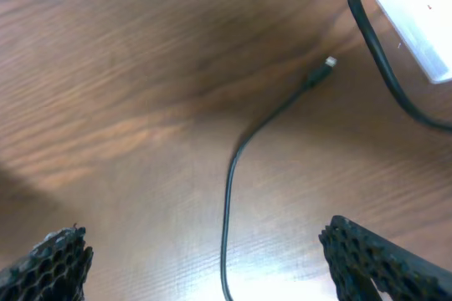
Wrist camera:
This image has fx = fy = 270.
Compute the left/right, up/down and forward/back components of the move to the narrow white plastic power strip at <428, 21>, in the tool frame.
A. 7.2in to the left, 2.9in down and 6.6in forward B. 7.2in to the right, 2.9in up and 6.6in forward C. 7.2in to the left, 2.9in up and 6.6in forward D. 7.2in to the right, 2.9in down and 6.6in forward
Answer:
B.
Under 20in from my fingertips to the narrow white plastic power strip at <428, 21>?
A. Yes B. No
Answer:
A.
